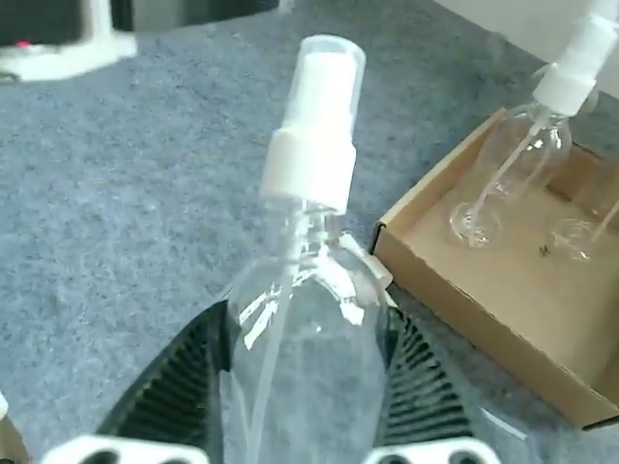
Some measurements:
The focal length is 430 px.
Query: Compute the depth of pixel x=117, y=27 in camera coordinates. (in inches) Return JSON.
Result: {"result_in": 3.7}
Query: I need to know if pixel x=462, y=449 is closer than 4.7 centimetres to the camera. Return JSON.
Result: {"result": false}
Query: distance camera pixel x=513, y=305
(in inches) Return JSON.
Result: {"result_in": 10.5}
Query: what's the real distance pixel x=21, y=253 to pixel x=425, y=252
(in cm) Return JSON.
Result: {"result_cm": 24.8}
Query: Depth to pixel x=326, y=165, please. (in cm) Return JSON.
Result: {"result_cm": 10.2}
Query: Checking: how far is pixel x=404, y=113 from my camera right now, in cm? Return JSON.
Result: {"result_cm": 36.5}
